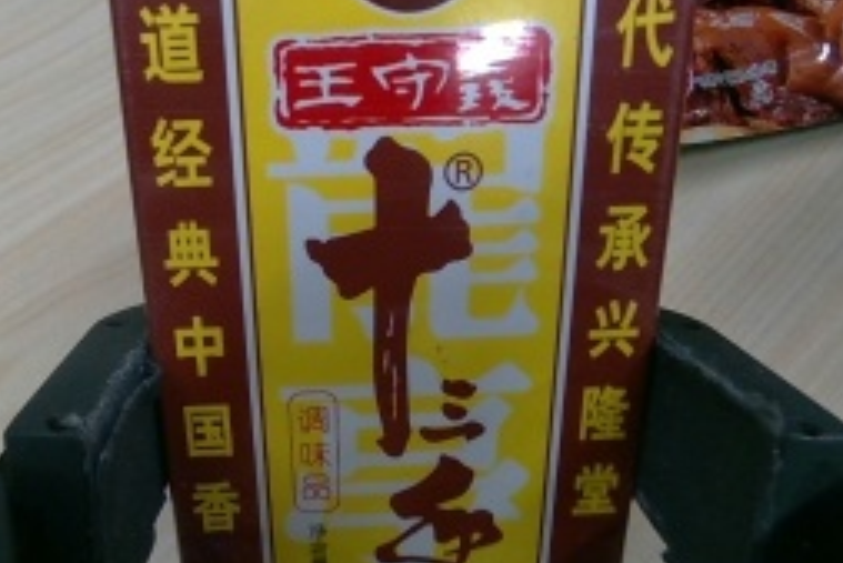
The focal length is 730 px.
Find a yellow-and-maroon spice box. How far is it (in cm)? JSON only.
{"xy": [401, 64], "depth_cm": 7.0}
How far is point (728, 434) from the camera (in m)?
0.072
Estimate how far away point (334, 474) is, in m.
0.085
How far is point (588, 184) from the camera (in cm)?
7.4
